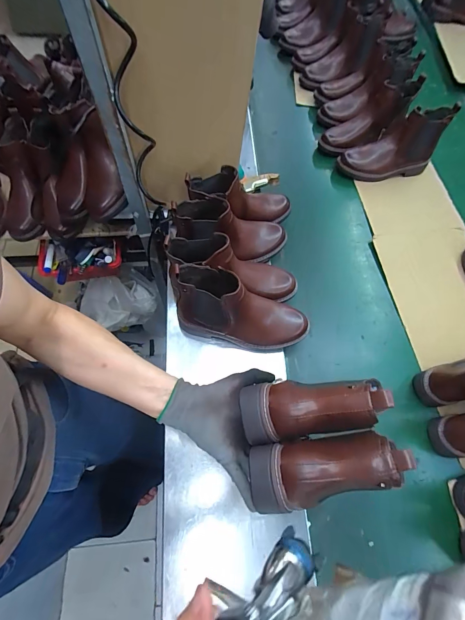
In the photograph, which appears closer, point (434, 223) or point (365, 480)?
point (365, 480)

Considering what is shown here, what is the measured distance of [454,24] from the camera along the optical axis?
4.113 ft

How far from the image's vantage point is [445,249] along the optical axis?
2.517 ft

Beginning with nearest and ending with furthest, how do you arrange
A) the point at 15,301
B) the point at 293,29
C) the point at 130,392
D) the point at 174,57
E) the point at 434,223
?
the point at 15,301, the point at 130,392, the point at 174,57, the point at 434,223, the point at 293,29

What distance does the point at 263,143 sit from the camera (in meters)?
1.025

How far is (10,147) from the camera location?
2.337ft

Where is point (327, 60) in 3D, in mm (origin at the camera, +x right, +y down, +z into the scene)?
(324, -855, 1060)

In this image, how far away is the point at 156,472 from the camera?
1.065m

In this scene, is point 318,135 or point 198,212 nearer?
point 198,212

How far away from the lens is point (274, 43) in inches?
44.98

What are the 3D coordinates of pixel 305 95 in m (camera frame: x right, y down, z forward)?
(0.248, -0.727, 1.048)

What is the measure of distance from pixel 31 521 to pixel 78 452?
8.7 cm

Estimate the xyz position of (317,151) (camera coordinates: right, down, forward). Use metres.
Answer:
(0.255, -0.476, 0.931)

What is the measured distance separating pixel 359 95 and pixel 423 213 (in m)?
0.439

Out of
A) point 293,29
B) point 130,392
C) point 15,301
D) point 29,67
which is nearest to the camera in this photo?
point 15,301

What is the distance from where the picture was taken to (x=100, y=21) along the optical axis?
40.6 centimetres

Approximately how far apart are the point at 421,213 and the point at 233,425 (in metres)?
0.754

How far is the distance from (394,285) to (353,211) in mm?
225

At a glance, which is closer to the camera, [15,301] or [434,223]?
[15,301]

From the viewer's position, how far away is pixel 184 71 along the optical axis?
21.29 inches

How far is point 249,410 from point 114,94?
50.6 centimetres

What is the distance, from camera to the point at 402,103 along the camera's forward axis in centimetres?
81.5

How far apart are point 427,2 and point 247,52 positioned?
141.8 centimetres
